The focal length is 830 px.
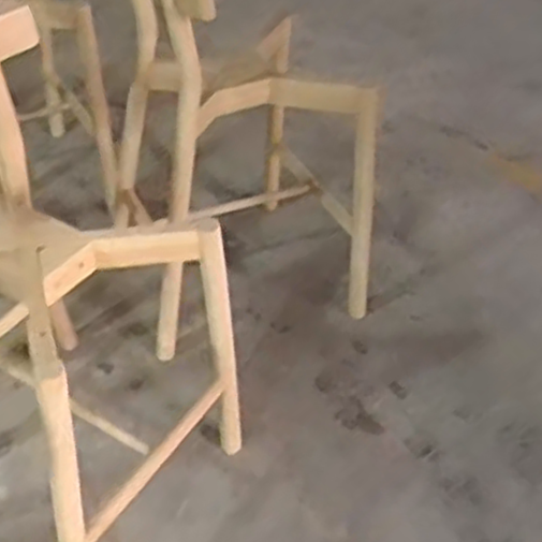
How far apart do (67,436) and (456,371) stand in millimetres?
1078

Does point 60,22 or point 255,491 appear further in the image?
point 60,22

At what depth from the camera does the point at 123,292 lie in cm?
205.6

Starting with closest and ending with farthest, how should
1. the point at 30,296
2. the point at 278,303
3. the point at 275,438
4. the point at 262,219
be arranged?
1. the point at 30,296
2. the point at 275,438
3. the point at 278,303
4. the point at 262,219

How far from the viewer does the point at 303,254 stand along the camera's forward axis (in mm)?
1933

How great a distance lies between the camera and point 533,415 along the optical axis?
1.890 m

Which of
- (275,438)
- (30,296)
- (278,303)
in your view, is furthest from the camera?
(278,303)

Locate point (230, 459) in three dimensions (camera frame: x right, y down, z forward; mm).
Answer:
(-83, 378, 1688)

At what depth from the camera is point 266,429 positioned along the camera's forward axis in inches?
69.03

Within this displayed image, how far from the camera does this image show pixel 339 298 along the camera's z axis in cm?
194.5

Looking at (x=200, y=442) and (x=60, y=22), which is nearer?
(x=200, y=442)

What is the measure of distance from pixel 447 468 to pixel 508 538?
0.168 m

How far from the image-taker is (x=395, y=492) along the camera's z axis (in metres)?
1.650

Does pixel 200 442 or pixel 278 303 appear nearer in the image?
pixel 200 442

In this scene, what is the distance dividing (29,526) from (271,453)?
49.3 centimetres

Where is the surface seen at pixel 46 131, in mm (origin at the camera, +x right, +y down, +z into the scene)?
(-654, -407, 2372)

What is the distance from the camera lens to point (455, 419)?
6.226 ft

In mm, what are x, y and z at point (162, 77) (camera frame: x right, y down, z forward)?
(-226, -404, 1713)

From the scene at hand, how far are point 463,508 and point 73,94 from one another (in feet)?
4.692

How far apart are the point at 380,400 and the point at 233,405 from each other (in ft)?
1.380

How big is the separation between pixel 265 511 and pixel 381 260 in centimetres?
69.0

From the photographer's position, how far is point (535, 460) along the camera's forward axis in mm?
1748

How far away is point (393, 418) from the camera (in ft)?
5.915
